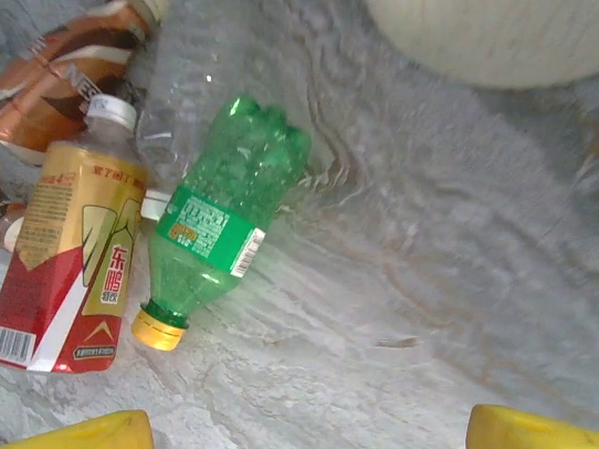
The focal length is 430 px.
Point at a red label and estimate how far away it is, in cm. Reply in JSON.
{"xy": [72, 265], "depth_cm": 25.9}
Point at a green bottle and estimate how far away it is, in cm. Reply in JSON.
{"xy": [221, 216], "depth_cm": 24.2}
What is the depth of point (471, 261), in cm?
26.3
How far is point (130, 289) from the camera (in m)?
0.312
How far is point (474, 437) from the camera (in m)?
0.092
